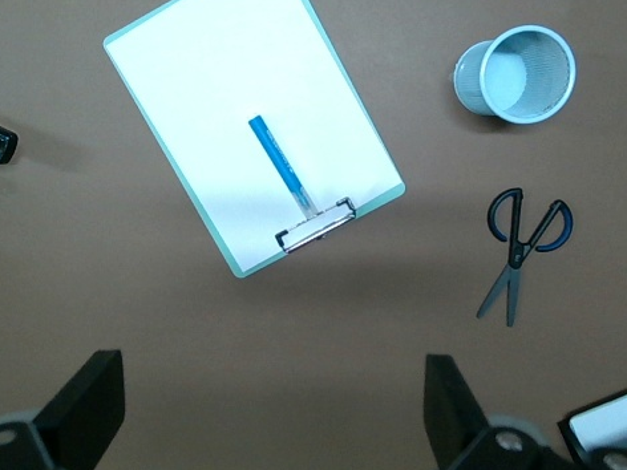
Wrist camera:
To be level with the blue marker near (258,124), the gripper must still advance 16.3 in.
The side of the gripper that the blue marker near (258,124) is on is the left.
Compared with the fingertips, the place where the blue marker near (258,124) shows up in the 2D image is higher.
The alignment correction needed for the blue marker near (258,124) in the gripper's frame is 1.8 in to the left and 2.9 in up.
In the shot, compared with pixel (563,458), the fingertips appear higher.
